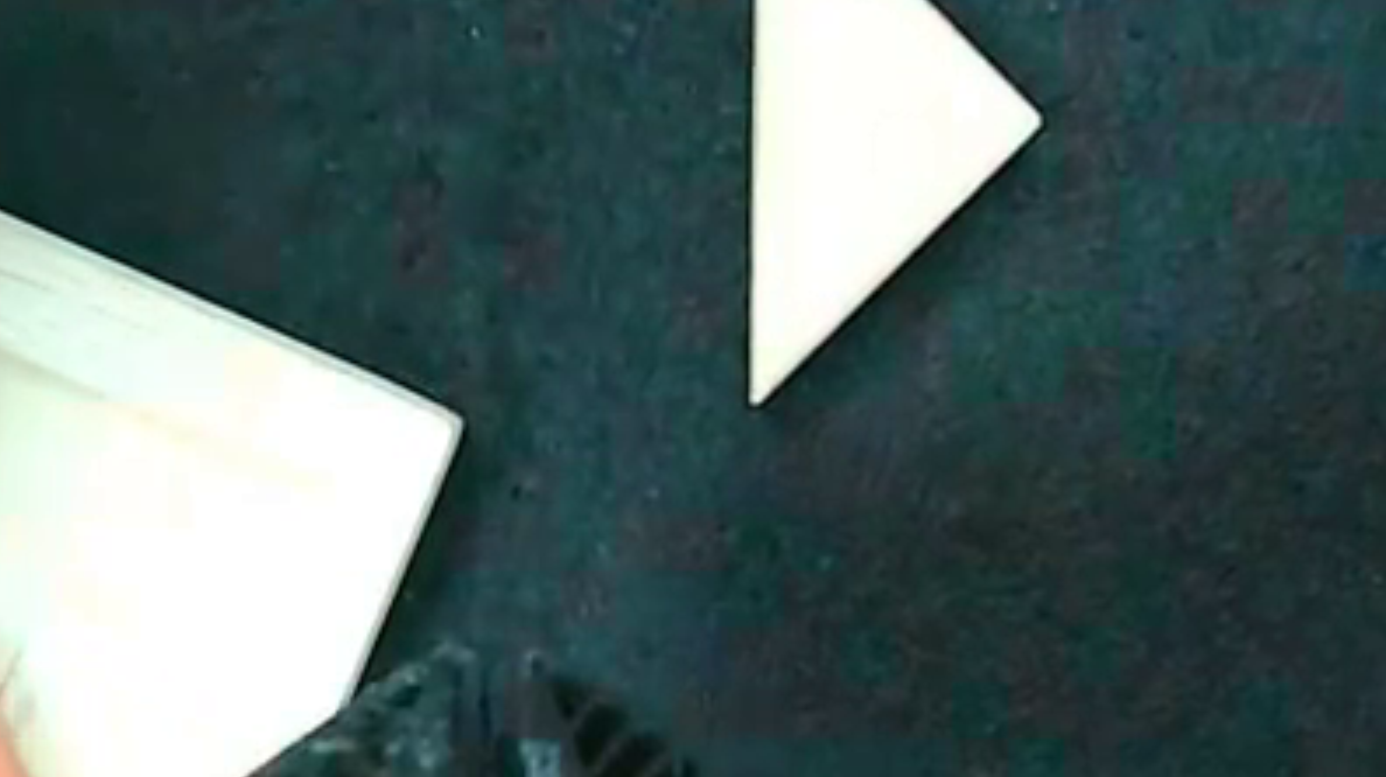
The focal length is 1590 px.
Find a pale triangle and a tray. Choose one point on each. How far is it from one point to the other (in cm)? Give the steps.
Pale triangle: at (862, 113), depth ≈ 13.7 cm
Tray: at (22, 306), depth ≈ 14.6 cm
Difference across the image ≈ 7.7 cm
Depth difference = 14.6 - 13.7 = 0.9 cm
Straight-line distance = sqrt(difference across the image^2 + depth difference^2) = sqrt(7.7^2 + 0.9^2) = 7.8 cm
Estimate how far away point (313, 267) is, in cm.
14.7
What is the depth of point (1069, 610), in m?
0.150
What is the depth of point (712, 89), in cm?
14.4
